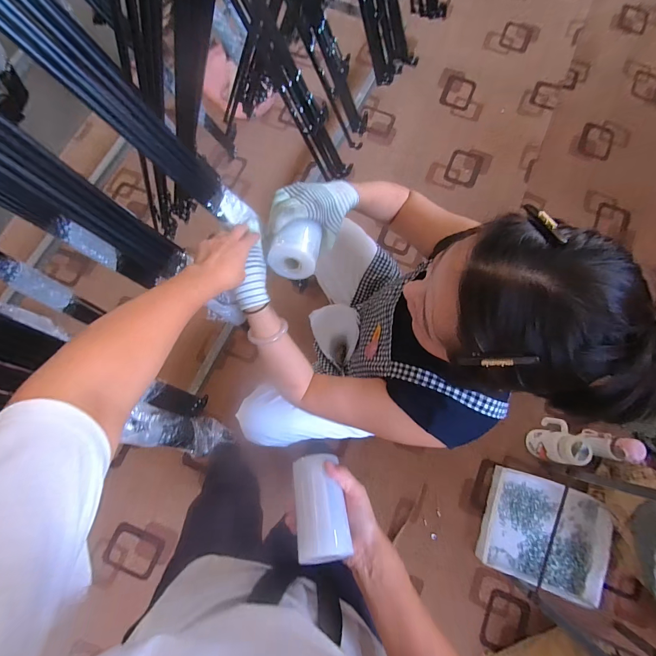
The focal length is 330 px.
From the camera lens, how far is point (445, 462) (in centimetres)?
123.3

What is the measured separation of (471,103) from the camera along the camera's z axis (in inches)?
62.32

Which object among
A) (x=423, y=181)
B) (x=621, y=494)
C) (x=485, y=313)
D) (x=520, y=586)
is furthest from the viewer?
(x=423, y=181)

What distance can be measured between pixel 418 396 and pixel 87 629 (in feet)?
4.37

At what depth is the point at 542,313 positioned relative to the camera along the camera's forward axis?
266mm

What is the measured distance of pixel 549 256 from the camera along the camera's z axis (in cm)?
27.3

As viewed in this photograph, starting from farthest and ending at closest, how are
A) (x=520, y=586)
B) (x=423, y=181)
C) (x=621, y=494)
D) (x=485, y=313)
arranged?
(x=423, y=181) > (x=520, y=586) > (x=621, y=494) > (x=485, y=313)

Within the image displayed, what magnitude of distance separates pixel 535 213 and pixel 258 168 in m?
1.43

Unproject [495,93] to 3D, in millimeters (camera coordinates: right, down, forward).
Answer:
(797, -1114, 1576)

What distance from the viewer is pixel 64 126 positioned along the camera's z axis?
1.49m

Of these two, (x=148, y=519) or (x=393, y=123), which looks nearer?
(x=148, y=519)

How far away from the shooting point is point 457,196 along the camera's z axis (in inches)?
56.66

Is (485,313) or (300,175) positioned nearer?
(485,313)

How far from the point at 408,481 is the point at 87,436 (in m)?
1.20

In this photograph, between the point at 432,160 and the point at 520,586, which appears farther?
the point at 432,160

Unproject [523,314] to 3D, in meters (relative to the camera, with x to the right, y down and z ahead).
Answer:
(0.160, -0.011, 0.271)

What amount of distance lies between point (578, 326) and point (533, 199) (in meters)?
1.50

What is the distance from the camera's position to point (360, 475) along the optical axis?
3.919ft

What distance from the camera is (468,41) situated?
1602 mm

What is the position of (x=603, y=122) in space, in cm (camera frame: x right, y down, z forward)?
(127.5, -95.1, 153.4)

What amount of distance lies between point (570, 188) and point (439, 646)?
1748 mm

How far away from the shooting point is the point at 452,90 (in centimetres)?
158.5

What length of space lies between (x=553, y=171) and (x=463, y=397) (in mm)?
1567
